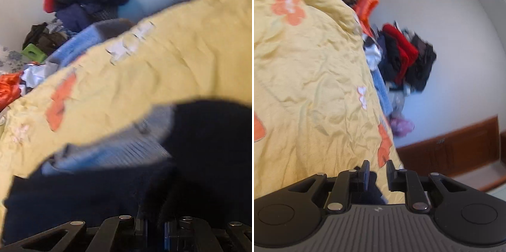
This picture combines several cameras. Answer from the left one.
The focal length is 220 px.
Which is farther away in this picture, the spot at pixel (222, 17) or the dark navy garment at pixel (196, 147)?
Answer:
the spot at pixel (222, 17)
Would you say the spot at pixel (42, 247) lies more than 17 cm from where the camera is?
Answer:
no
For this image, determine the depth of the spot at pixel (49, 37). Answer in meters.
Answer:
~2.325 m
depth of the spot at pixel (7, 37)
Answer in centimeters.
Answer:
~232.3 cm
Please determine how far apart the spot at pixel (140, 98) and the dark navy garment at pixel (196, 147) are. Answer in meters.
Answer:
~0.127 m
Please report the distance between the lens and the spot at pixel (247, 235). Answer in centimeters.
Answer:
~7.1 cm
